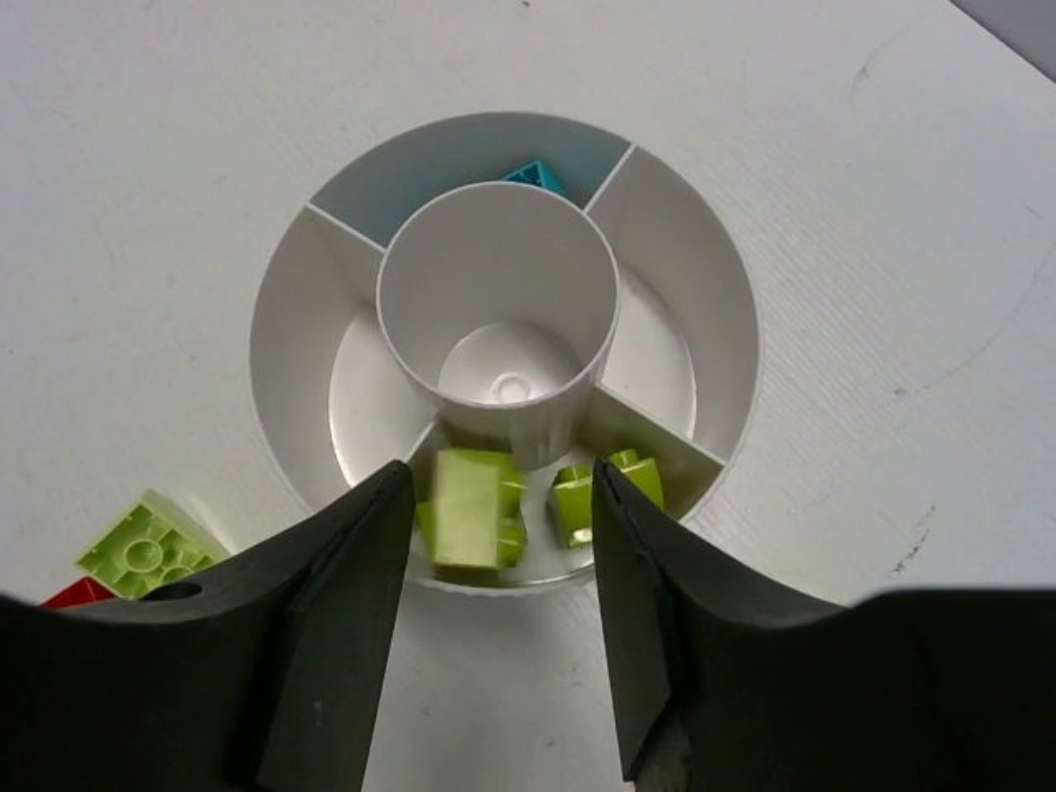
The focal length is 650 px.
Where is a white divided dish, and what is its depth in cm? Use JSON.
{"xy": [350, 403], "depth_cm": 25.4}
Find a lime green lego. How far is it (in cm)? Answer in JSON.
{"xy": [155, 545], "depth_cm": 23.8}
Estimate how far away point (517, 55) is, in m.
0.33
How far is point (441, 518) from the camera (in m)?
0.17
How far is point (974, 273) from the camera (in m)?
0.29
